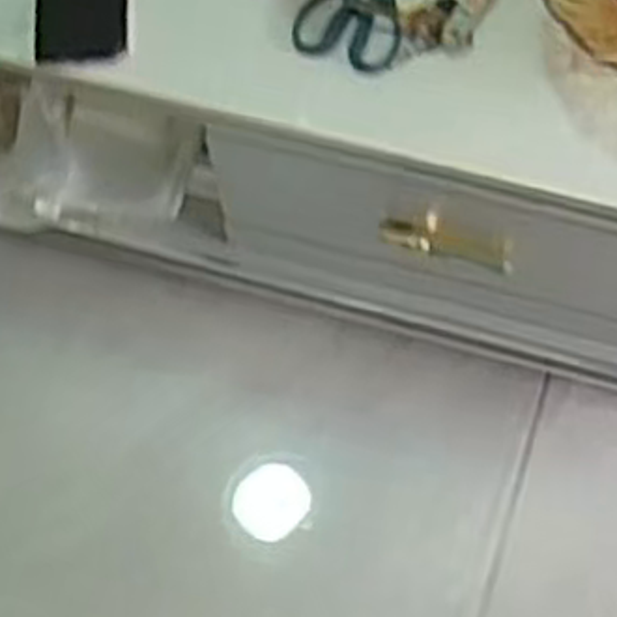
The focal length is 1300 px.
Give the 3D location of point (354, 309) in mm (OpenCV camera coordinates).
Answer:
(48, 1, 1364)

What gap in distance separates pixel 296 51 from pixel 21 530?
0.647m

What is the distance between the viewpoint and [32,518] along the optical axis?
1409 millimetres

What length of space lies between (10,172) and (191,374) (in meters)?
0.298

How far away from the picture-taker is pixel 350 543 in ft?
4.514

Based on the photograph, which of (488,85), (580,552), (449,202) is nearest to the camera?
(488,85)

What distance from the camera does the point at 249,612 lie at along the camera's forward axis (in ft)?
4.429

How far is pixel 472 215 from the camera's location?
1197 millimetres

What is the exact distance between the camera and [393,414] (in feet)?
4.700

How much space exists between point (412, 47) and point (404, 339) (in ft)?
1.418

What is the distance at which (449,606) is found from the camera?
4.355 feet

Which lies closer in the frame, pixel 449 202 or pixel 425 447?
pixel 449 202

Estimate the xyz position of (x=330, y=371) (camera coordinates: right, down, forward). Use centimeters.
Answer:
(2.4, 6.9, 144.6)

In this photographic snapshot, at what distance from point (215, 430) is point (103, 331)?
166 mm

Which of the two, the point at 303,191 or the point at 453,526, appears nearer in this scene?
the point at 303,191

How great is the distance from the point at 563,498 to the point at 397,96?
55.0 cm

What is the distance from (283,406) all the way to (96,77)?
1.718 feet

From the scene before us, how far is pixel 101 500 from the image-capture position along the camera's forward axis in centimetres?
141.4

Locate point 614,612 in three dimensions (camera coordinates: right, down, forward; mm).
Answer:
(304, 302, 1301)

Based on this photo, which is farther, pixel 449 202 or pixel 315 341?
pixel 315 341

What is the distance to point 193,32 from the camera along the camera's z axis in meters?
1.027

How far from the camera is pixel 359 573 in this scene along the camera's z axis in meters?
1.360

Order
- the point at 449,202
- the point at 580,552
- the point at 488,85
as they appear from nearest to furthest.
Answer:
the point at 488,85 → the point at 449,202 → the point at 580,552
